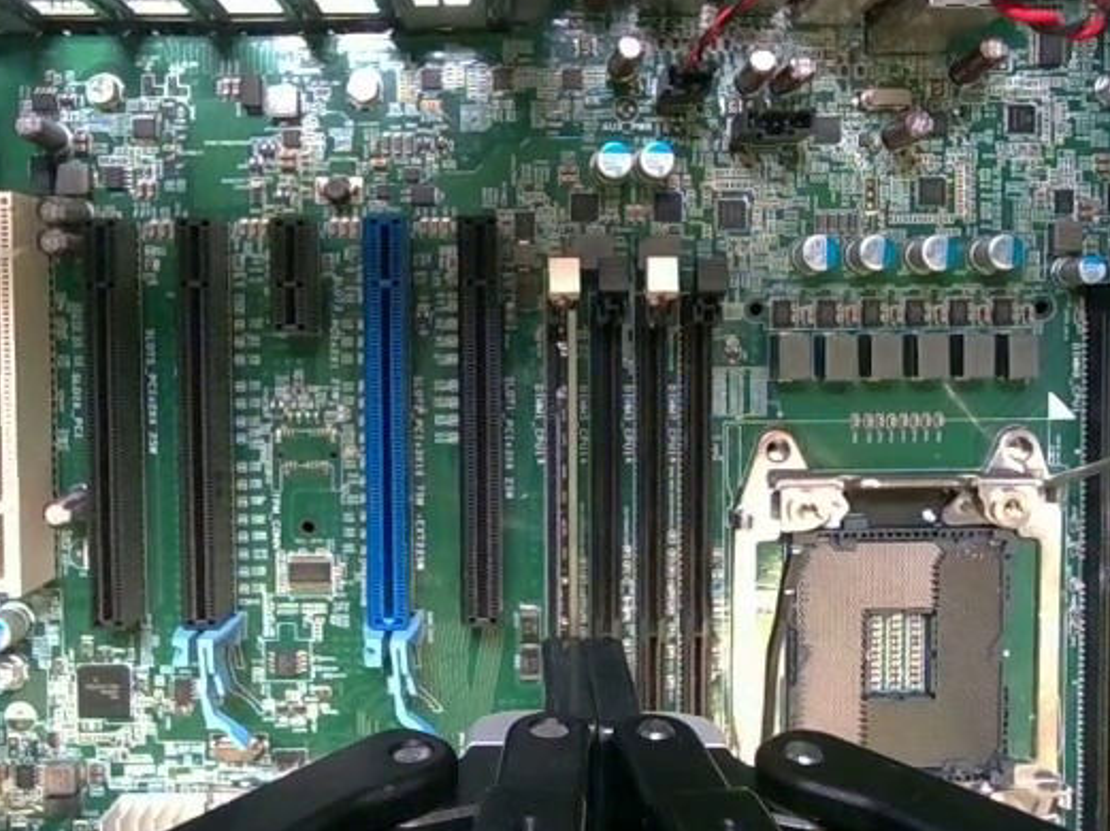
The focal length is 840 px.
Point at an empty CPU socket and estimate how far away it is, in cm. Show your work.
Location: (898, 648)
Opposite edges: (790, 647), (1001, 650)
Size in pixels = sqrt((1001 - 790)^2 + (650 - 647)^2) = 211 px
Real size: about 4.9 cm
Depth = focal length * real size / size in pixels = 840 * 4.9 / 211 = 19.5 cm
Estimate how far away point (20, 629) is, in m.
0.19
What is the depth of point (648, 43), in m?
0.19
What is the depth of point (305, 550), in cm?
19.2
